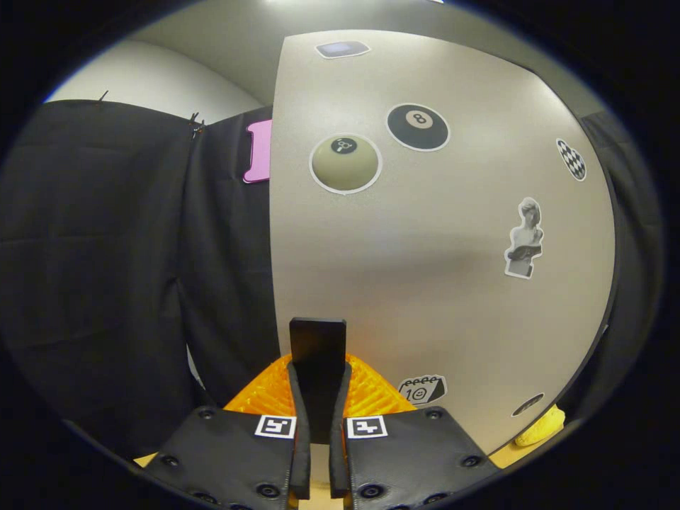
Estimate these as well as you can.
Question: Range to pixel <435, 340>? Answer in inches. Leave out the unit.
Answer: 5

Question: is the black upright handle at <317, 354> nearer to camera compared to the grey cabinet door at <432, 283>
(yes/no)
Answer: yes

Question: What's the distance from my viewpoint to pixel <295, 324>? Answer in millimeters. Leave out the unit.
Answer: 112

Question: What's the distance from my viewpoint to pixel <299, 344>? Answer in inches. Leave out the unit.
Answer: 4

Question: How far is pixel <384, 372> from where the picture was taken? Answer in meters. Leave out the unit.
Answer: 0.14

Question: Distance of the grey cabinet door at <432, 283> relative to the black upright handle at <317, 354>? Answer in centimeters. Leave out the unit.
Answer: 9

